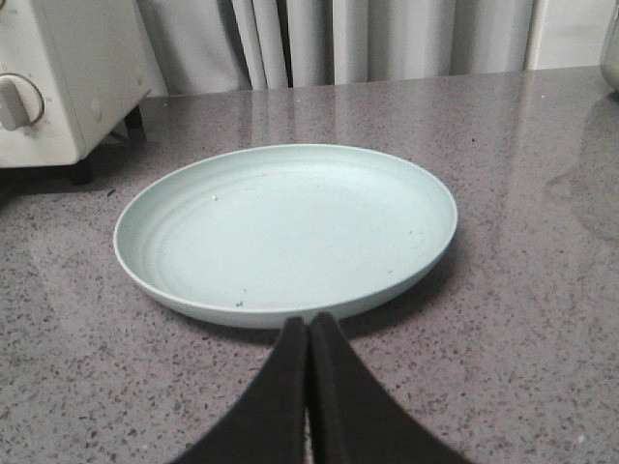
Input: I'd like to know the distance between the spot at pixel <211, 282> and the spot at pixel <561, 169>. I need it in centimeters. Answer in JSON.
Output: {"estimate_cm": 28.2}
Input: If you stretched a string from the spot at pixel <266, 362> straight to the spot at pixel <1, 173>, how long would it be, in centimeters? Answer in JSON.
Output: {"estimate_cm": 41.4}
Input: What's the depth of the spot at pixel <266, 362> in this frame, in centimeters? Answer in JSON.
Output: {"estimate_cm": 9.0}
Input: For the spot at pixel <381, 134> and the spot at pixel <561, 169>, which is farther from the camera? Answer in JSON.
Output: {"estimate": "spot at pixel <381, 134>"}
Input: Estimate how far from the lens the spot at pixel <1, 173> is. I need it in centimeters. Answer in JSON.
Output: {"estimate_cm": 40.7}
